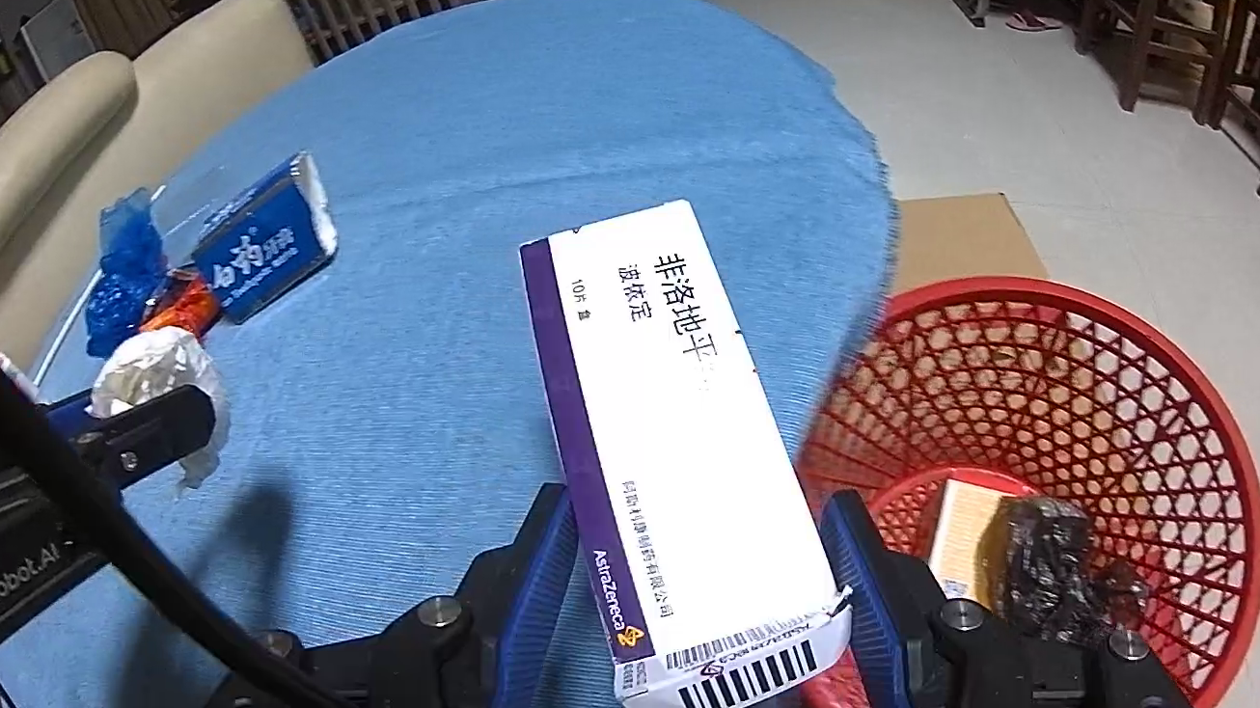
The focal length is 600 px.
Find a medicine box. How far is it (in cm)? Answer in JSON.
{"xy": [683, 433], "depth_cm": 10.5}
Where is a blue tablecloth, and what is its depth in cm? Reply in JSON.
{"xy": [452, 164], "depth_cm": 32.6}
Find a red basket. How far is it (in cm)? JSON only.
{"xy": [1116, 394], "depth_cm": 24.7}
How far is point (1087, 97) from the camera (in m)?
1.318
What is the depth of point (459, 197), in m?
0.299
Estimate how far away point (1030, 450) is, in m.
0.305
